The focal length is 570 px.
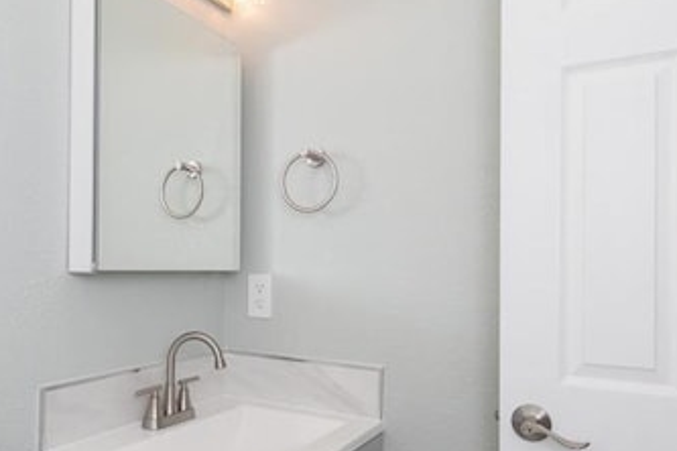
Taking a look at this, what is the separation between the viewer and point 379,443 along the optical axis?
140 centimetres

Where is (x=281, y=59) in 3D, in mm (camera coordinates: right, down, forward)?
(-166, -459, 1603)

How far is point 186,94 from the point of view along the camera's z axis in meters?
1.40

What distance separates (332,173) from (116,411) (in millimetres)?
793

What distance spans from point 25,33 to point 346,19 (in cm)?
80

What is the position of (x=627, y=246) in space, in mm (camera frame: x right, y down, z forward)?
(510, 41, 1072)

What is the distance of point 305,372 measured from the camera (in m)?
1.51

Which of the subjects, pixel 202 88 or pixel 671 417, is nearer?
pixel 671 417

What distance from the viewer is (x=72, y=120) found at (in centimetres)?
115

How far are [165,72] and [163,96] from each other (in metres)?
0.06

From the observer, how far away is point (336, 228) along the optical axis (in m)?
1.50

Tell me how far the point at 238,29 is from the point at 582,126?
101 centimetres

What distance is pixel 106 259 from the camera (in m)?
1.14

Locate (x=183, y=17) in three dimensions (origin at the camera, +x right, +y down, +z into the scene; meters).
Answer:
(-0.39, -0.51, 1.41)

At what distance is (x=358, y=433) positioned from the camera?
4.30 ft

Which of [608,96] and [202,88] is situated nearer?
[608,96]

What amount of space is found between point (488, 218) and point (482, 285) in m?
0.16

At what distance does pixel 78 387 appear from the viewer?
1130 mm

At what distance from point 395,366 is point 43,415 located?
0.81 metres

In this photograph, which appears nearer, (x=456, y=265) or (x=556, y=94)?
(x=556, y=94)

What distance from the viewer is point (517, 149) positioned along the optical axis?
46.0 inches
